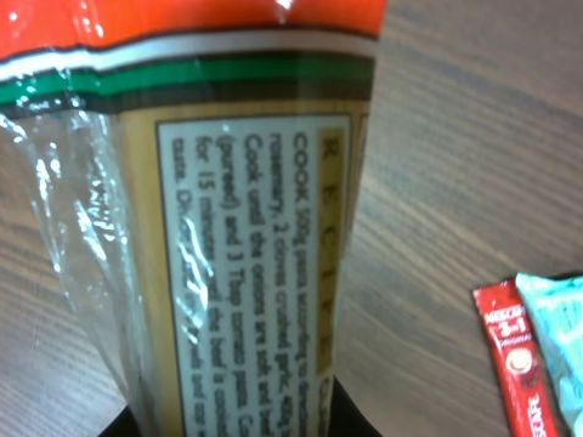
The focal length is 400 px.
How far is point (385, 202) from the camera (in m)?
0.290
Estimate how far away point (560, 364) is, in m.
0.264
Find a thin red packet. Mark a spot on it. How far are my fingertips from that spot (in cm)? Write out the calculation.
Where the fingertips would meet: at (249, 361), depth ≈ 9.5 cm
Thin red packet: at (498, 299), depth ≈ 28.1 cm
Forward = object depth - fingertip depth = 28.1 - 9.5 = 18.6 cm
Right of the fingertips ≈ 17.8 cm
Down from the fingertips ≈ 2.4 cm
Distance = √(forward² + right² + down²) = √(18.6² + 17.8² + 2.4²) = 25.9 cm
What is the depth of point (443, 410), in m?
0.282
